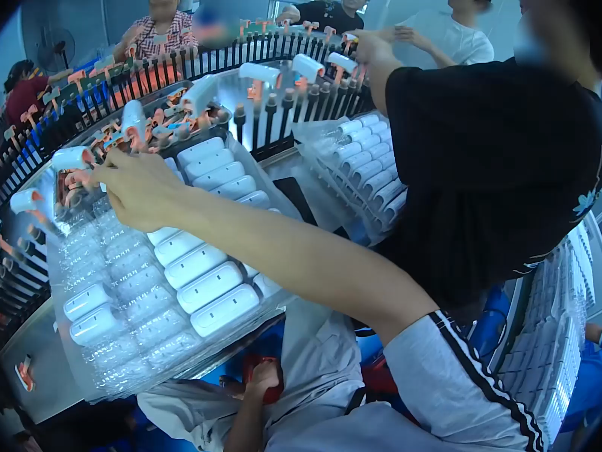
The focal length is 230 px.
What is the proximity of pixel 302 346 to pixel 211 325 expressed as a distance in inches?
15.68

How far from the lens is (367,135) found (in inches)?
20.98

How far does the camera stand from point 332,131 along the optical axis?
0.508 metres

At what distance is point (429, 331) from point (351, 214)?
368 mm

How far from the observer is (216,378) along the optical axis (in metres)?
0.989

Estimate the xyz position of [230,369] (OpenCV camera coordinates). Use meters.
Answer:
(-0.377, 0.772, 1.037)

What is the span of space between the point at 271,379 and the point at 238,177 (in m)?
0.510

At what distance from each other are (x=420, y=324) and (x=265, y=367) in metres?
0.520

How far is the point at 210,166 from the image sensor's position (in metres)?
0.299

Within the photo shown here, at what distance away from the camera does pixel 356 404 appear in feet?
1.314

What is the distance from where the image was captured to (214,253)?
0.242 metres

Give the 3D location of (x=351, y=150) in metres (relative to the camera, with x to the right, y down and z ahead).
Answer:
(0.110, -0.164, 0.479)

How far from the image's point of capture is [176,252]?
23.2 cm

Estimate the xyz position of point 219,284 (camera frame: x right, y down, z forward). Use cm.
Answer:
(-8.5, 6.1, 22.6)

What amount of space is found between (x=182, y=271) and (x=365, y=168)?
38.3 cm

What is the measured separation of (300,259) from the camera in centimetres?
20.6

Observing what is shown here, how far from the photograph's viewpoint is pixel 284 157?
55.3 cm
